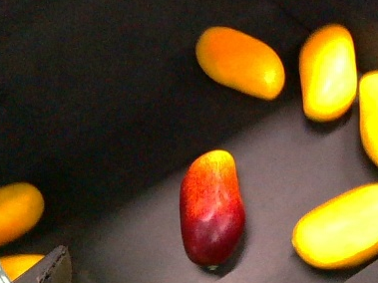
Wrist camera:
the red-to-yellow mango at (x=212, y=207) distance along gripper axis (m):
0.222
